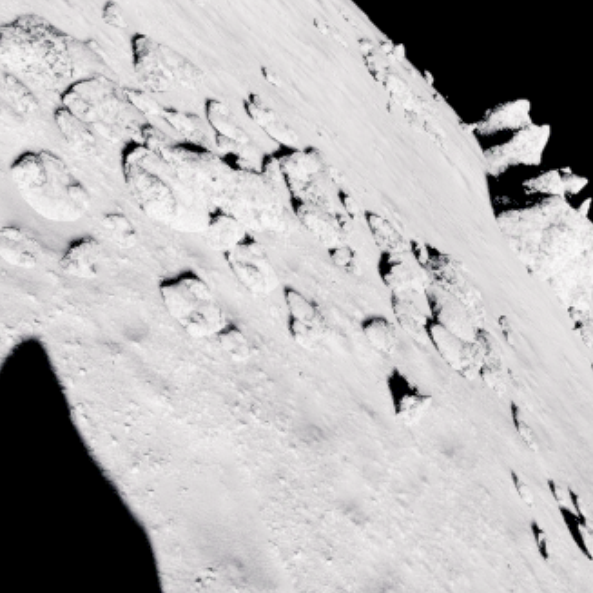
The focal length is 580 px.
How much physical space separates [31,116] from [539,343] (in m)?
17.7

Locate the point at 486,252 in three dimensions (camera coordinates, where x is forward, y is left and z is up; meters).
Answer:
(21.05, -6.28, 1.40)

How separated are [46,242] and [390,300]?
8.16m

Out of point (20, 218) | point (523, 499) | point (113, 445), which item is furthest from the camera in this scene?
point (523, 499)

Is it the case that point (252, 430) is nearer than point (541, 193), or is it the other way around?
point (252, 430)

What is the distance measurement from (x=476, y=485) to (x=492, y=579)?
1783 mm

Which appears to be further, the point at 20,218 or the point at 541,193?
the point at 541,193

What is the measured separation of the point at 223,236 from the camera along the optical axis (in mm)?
8798

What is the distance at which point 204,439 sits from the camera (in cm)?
659

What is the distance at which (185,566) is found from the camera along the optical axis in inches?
215

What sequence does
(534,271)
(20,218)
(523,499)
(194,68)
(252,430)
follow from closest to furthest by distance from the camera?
(20,218)
(252,430)
(194,68)
(523,499)
(534,271)

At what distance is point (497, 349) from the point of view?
1587 cm

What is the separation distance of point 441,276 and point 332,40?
32.8 feet

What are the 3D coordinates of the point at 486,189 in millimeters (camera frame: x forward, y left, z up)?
(26084, -7724, 4376)

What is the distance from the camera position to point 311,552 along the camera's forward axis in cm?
697

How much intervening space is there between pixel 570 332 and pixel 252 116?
17.8 m

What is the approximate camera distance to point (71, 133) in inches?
297

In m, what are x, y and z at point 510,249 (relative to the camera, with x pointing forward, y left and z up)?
(24.03, -8.03, 1.72)

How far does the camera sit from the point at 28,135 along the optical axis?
7.07 meters

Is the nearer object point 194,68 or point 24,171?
point 24,171

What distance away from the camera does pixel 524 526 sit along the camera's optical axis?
12.2m

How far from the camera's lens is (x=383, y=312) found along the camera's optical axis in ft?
40.3

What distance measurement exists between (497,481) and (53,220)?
10082 millimetres
